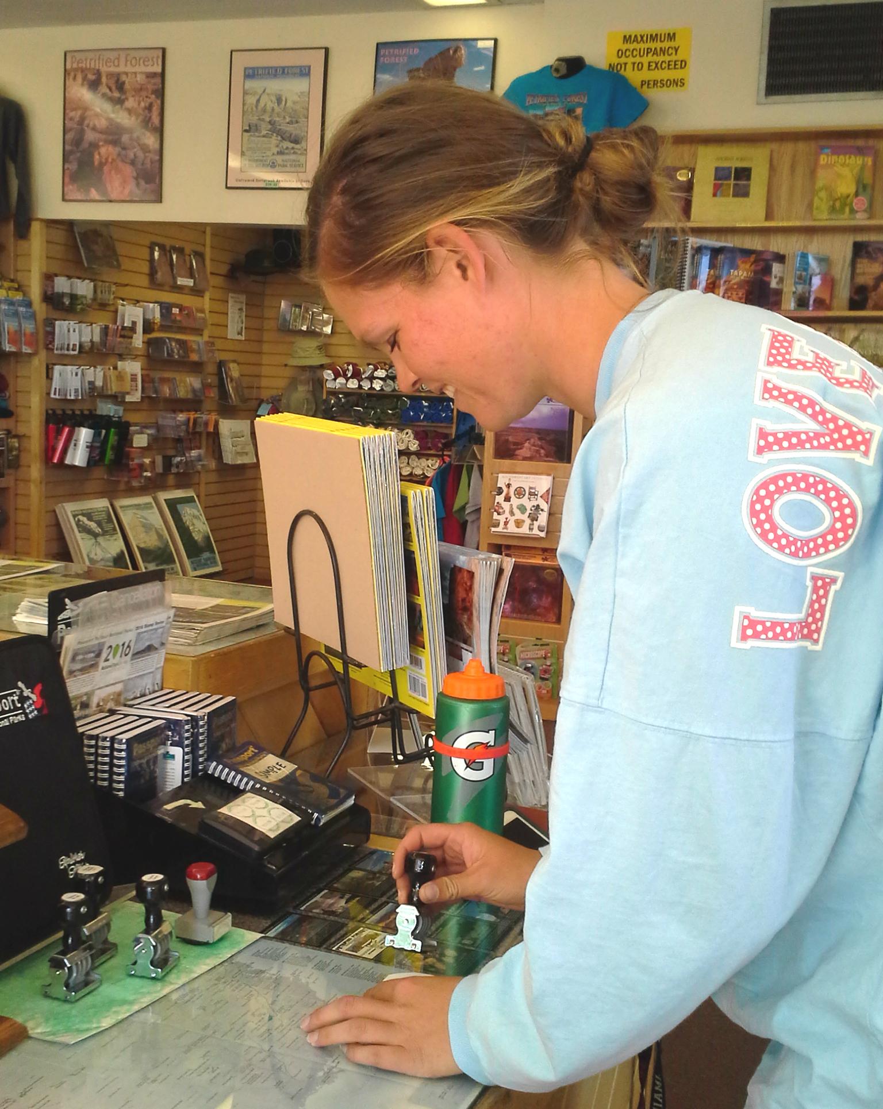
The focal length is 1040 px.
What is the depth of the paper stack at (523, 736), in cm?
163.5
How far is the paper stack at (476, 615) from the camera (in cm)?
155.1
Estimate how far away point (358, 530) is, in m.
1.518
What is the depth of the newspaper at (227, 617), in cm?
192.7
